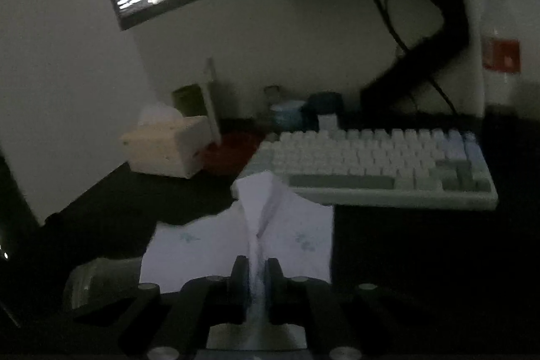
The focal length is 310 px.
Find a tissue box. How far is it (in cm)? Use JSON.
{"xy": [169, 148], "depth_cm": 44.6}
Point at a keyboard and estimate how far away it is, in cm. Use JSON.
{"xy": [423, 168], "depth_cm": 30.6}
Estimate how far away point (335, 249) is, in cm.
27.2
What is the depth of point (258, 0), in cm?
51.7
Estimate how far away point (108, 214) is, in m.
0.428
